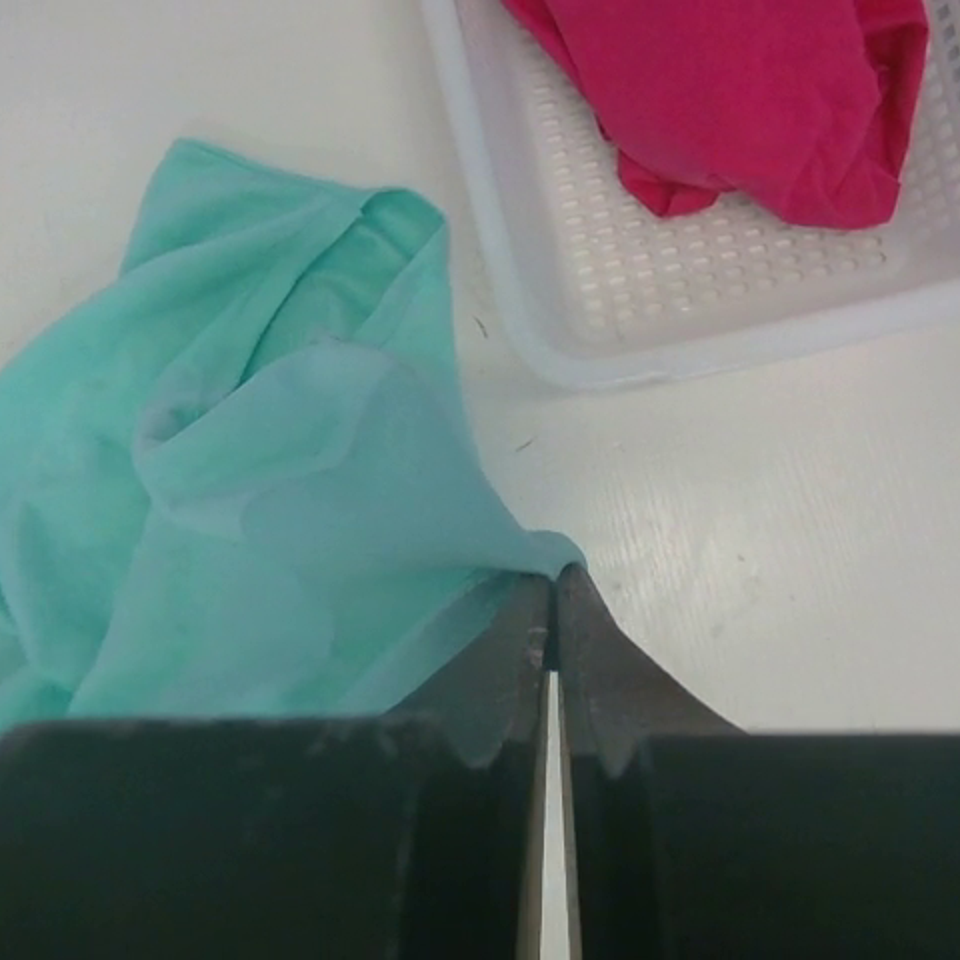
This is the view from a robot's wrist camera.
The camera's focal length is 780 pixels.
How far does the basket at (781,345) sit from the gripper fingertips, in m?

0.215 meters.

